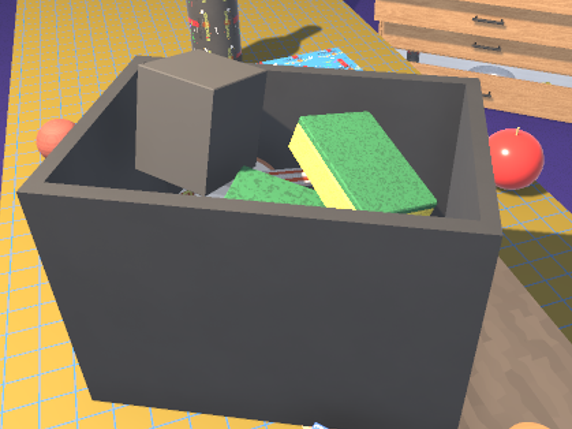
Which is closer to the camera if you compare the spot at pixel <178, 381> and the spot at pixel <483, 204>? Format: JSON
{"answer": "spot at pixel <483, 204>"}

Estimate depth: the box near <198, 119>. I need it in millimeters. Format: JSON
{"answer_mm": 447}

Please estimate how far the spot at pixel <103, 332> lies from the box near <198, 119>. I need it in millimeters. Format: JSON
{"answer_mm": 175}

